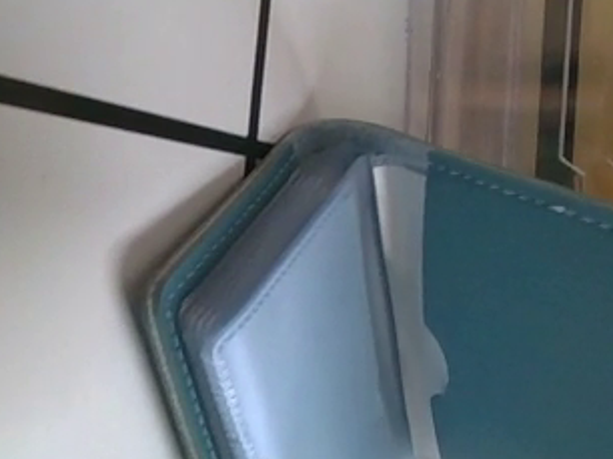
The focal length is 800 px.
The depth of the teal folding wallet @ column 559, row 349 is 16 cm.
The depth of the point at column 123, row 59 is 13 cm.
The depth of the point at column 133, row 349 is 13 cm.
The depth of the point at column 485, row 195 is 16 cm.
The depth of the point at column 245, row 295 is 13 cm.
The depth of the point at column 483, row 193 is 16 cm.
Measured from the camera, the point at column 213, row 113 is 15 cm away.
The camera is separated from the point at column 479, row 165 by 16 cm.
